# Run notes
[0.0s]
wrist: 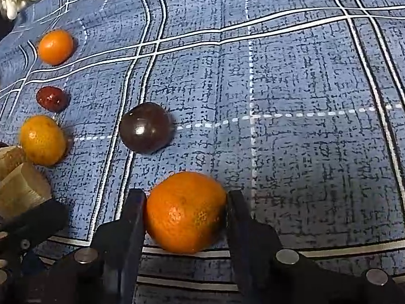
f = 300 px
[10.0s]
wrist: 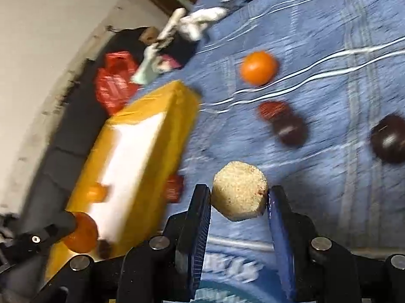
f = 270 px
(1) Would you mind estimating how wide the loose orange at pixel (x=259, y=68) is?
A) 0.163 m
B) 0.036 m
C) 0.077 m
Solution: B
